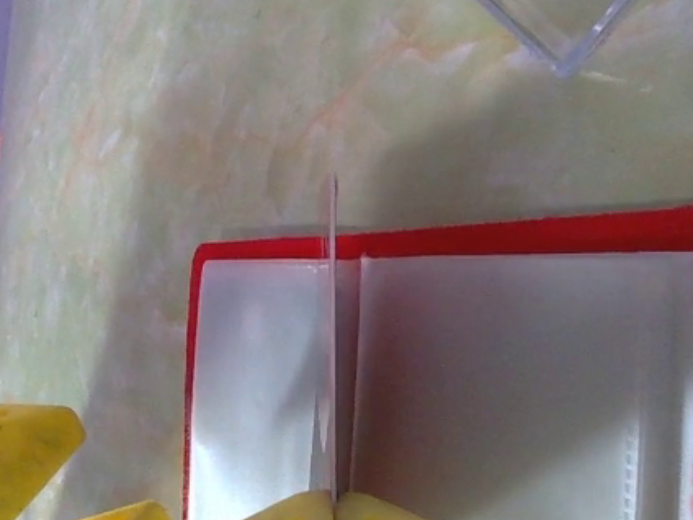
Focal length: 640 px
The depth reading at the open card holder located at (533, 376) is 10.4 cm.
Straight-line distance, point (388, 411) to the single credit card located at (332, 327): 2.5 cm.
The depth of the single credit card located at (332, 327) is 14.5 cm.
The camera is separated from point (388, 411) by 13.0 cm.
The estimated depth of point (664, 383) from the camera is 8.6 cm.
